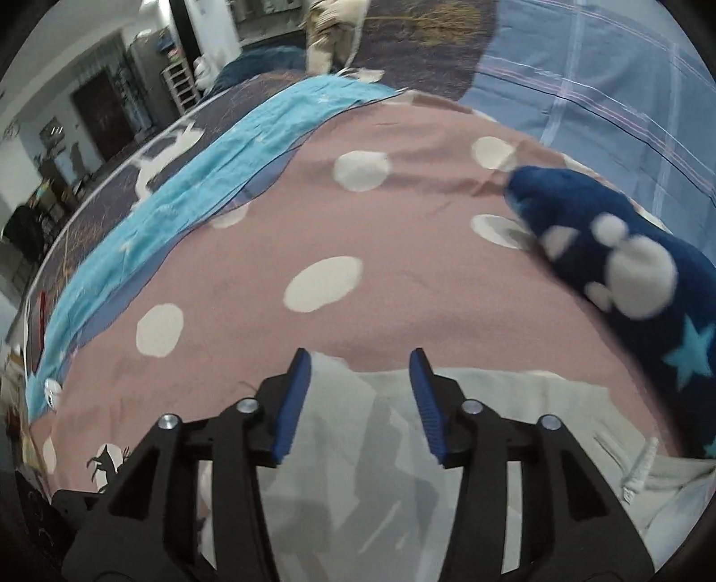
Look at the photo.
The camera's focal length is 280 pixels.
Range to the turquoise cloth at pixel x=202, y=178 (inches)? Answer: 14.3 in
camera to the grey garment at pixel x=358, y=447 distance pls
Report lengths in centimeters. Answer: 13.2 cm
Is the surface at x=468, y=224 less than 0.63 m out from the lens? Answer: Yes
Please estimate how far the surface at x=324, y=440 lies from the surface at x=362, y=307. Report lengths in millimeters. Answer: 99 mm
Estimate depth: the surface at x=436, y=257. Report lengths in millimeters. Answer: 224 mm
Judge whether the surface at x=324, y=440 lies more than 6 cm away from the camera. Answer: Yes
